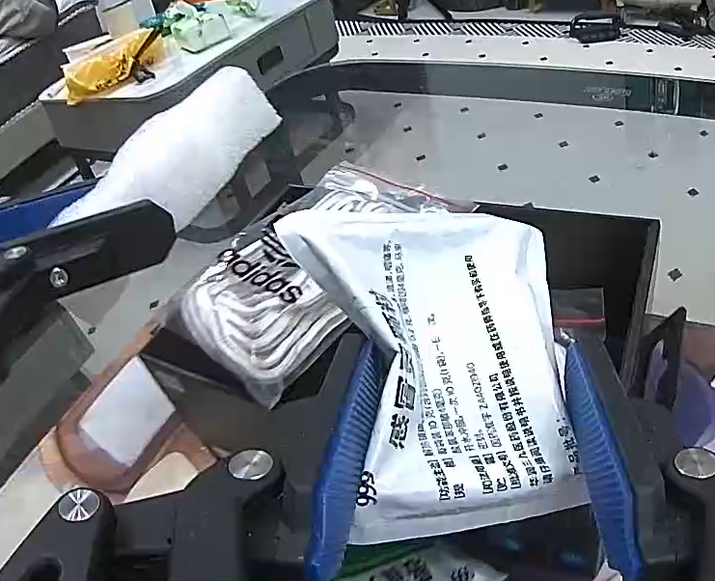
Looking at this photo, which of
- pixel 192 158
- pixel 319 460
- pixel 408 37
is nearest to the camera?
pixel 319 460

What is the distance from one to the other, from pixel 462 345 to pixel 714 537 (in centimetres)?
6.6

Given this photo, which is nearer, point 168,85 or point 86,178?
point 168,85

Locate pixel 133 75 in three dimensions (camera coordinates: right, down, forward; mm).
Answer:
(-474, -413, 1094)

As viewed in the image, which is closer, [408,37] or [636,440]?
[636,440]

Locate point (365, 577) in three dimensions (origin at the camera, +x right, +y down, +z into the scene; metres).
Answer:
(-0.001, 0.089, 0.169)

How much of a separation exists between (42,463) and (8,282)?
21.1 cm

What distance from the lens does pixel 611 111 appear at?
45.3 cm

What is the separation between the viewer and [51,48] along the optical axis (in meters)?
1.556

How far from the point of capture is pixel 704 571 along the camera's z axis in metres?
0.055

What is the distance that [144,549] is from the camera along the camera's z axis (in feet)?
0.245

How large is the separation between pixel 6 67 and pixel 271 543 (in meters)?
1.883

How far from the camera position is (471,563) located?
189 mm

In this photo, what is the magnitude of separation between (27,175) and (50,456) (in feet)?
5.709

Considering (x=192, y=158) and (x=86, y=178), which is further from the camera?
(x=86, y=178)

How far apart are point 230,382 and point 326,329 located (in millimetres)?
40

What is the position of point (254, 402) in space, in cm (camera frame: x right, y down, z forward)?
(-3.5, 3.7, 19.1)

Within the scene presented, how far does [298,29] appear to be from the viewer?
48.12 inches

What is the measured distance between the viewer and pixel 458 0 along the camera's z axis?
1.957m

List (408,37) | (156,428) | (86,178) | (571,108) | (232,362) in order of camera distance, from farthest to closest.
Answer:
(408,37), (86,178), (571,108), (156,428), (232,362)

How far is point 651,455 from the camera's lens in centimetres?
7.8

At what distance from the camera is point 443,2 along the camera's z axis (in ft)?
6.622

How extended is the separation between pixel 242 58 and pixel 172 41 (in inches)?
9.09
